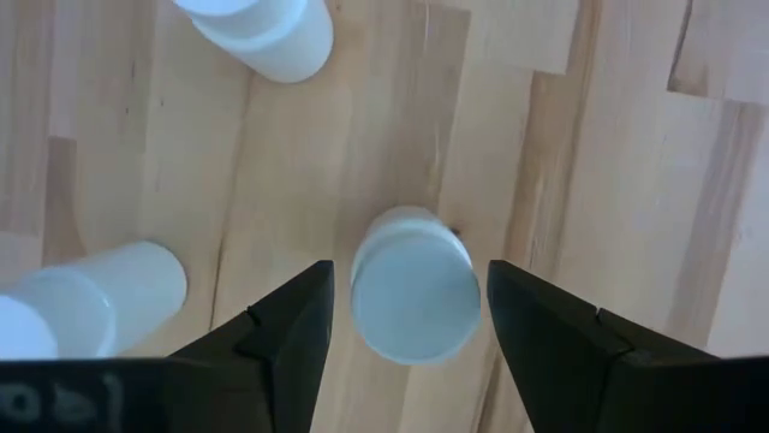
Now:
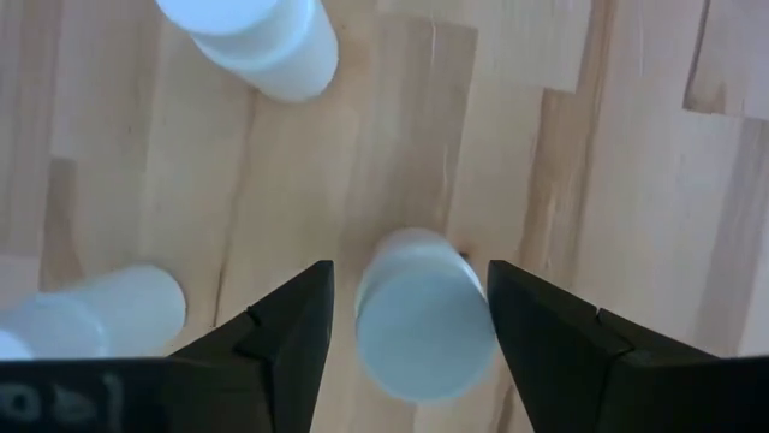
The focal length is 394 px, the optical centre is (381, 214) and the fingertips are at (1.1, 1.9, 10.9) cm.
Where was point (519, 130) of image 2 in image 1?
[510, 111]
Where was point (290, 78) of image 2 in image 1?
[284, 60]
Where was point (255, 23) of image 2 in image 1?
[251, 4]
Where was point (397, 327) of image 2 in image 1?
[390, 294]
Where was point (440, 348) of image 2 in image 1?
[430, 312]
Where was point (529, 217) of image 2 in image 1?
[517, 195]
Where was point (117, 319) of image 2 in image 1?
[121, 294]
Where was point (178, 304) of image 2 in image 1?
[179, 281]
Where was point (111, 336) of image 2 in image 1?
[116, 309]
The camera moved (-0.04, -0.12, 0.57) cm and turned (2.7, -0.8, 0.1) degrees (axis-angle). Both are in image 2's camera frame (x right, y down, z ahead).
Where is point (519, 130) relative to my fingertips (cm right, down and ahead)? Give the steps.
Same point in image 1: (510, 111)
Lens distortion: small
With the camera's turn undone = (510, 111) rotated by (-2.7, 0.8, -0.1) degrees = (514, 130)
Parallax in x = 514 - 519 = -5 px, too small to triangulate
Depth by eye ~ 16.4 cm
Right of the camera = (x - centre x) * depth / focal length = (519 - 381) * 16.4 / 394 = 5.7 cm
Down from the camera = (y - centre y) * depth / focal length = (130 - 214) * 16.4 / 394 = -3.5 cm
Offset = (right, down, depth) - fingertips = (5.7, -3.5, 16.4) - (1.1, 1.9, 10.9) = (4.6, -5.4, 5.5) cm
Would the fingertips close on that exact spot? no
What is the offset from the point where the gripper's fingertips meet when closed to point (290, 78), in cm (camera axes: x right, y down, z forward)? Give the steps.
Same point in image 1: (284, 60)
Lens distortion: small
With the camera's turn undone = (284, 60) rotated by (-2.7, 0.8, -0.1) degrees = (291, 82)
Parallax in y = 82 - 78 = 4 px, too small to triangulate
Depth by eye ~ 13.4 cm
Right of the camera = (x - centre x) * depth / focal length = (290 - 381) * 13.4 / 394 = -3.1 cm
Down from the camera = (y - centre y) * depth / focal length = (78 - 214) * 13.4 / 394 = -4.6 cm
Offset = (right, down, depth) - fingertips = (-3.1, -4.6, 13.4) - (1.1, 1.9, 10.9) = (-4.2, -6.5, 2.5) cm
Would the fingertips close on that exact spot? no
